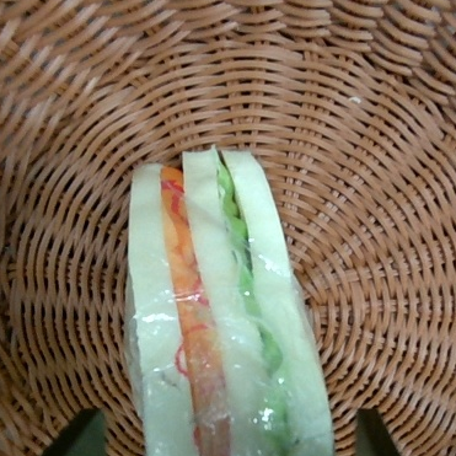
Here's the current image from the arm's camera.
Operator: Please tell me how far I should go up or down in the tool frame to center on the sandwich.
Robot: 2.8 centimeters up.
